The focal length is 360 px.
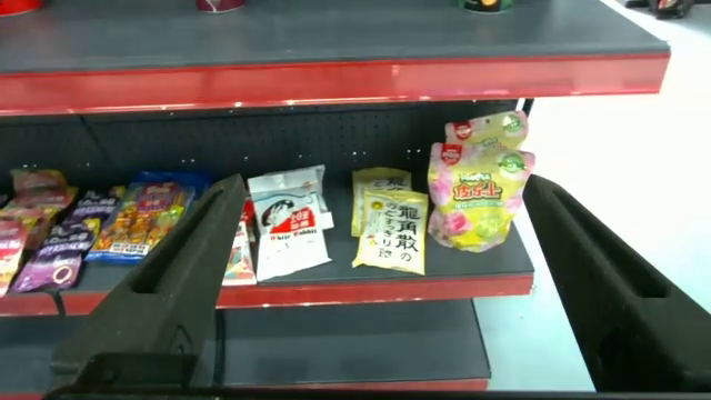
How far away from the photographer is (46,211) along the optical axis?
2.574ft

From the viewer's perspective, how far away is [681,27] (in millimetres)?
2653

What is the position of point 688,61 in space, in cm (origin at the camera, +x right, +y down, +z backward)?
(214.4, -90.0, -237.8)

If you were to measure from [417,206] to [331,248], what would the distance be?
0.202 metres

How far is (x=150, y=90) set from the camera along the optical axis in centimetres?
35.7

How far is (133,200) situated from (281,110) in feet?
1.212

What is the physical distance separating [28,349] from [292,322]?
735mm

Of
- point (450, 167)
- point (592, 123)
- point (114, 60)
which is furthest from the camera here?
point (592, 123)

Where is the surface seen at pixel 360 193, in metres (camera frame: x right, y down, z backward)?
(0.009, -0.014, -0.801)

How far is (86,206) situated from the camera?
804 millimetres

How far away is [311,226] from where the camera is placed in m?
0.719

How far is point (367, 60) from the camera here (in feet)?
1.164

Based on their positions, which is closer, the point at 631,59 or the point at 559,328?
the point at 631,59

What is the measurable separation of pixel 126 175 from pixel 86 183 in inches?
4.37

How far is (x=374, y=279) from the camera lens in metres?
0.672

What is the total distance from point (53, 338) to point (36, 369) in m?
0.080

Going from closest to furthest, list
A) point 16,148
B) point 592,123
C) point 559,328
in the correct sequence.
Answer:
point 16,148 < point 559,328 < point 592,123

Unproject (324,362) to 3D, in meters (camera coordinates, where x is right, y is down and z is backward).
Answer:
(-0.085, 0.439, -0.990)

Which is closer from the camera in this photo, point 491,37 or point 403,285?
point 491,37

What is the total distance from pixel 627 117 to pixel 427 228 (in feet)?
6.386

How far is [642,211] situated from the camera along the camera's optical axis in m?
1.624

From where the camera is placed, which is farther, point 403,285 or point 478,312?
point 478,312

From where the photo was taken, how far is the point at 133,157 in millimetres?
828
